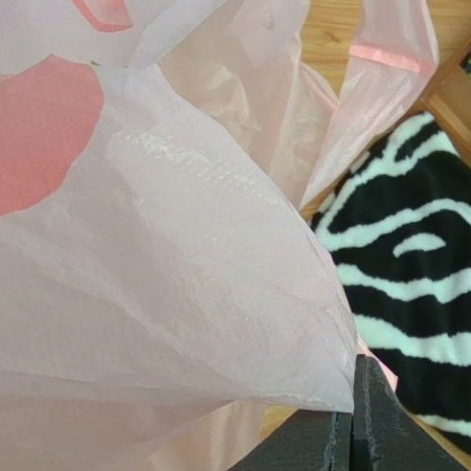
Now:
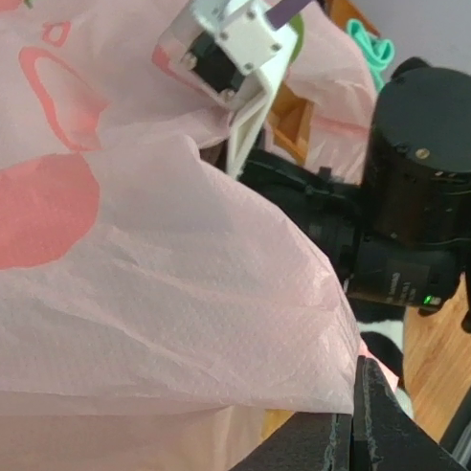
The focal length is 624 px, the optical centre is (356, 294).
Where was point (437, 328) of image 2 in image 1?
out of view
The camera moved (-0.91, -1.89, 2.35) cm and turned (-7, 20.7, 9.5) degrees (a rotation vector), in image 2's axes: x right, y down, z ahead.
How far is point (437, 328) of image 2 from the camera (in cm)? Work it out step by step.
Match in image 1: out of view, so can't triangulate
Depth by eye ≈ 79.7 cm
